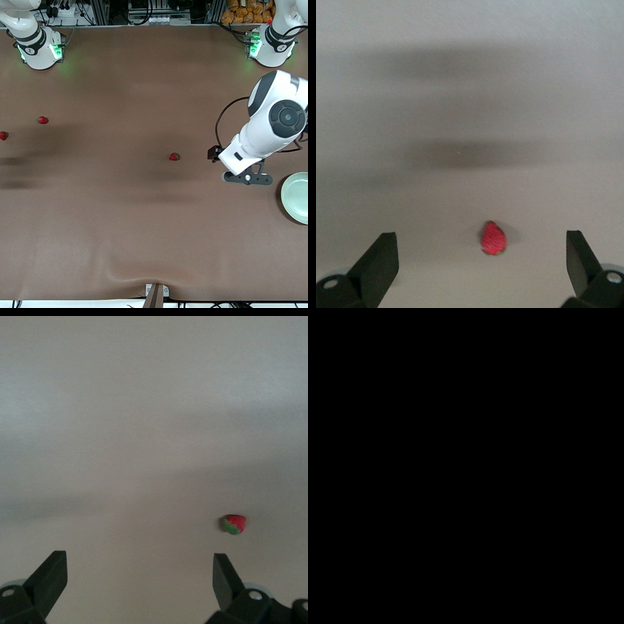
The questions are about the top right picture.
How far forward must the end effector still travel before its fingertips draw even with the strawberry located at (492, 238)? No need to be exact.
approximately 163 millimetres
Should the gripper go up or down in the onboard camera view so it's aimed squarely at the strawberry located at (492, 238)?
down
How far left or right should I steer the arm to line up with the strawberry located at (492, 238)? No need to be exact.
right by 2 millimetres
